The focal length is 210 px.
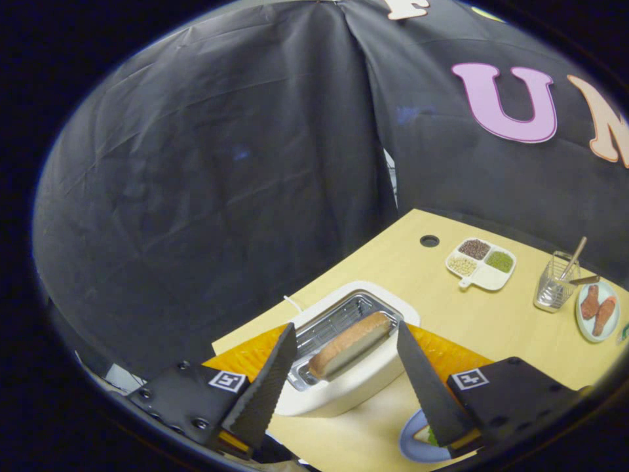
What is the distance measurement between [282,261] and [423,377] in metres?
0.728

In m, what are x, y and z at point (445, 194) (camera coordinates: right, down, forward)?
(0.440, -0.172, 0.627)

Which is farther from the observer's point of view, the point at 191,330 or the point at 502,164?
the point at 191,330

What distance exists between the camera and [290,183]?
693 mm

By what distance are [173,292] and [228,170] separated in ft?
1.673

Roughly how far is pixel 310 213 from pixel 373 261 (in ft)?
1.065

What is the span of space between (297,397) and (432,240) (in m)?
0.543

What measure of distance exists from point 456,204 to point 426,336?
0.679 meters

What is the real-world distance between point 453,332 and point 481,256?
235 millimetres

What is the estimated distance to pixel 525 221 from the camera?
407mm

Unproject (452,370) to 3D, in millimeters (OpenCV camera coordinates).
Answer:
(59, 71, 64)

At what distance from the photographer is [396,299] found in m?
0.225

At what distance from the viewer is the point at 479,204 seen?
0.534m

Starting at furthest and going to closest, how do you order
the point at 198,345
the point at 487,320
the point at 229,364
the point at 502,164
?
the point at 198,345
the point at 502,164
the point at 487,320
the point at 229,364

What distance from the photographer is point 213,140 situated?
0.543 meters

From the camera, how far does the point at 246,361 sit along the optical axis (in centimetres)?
8.8

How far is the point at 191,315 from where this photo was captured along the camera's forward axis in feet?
2.233

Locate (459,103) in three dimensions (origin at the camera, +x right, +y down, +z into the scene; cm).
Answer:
(40.1, -46.9, 41.0)

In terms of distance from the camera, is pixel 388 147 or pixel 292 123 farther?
pixel 388 147

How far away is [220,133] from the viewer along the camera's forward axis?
0.544 m

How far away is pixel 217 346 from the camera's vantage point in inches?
17.82

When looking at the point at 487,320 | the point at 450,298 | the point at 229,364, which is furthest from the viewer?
the point at 450,298
